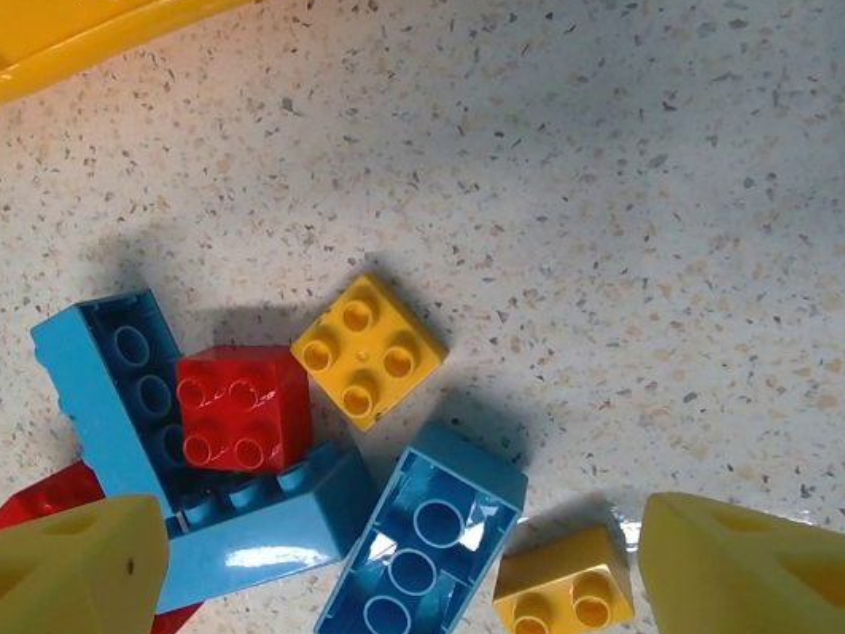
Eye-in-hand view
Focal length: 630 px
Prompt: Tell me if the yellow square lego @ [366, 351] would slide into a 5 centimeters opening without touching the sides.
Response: Yes

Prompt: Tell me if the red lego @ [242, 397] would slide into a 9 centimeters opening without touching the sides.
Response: Yes

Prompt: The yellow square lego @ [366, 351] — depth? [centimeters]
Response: The camera is 16.8 centimeters from the yellow square lego @ [366, 351].

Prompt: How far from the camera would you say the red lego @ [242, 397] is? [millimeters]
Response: Somewhere near 168 millimeters.

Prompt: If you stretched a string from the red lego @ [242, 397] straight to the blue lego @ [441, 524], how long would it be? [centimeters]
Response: Roughly 6.2 centimeters.

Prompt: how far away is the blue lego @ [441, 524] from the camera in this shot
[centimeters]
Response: Estimated at 15.9 centimeters.

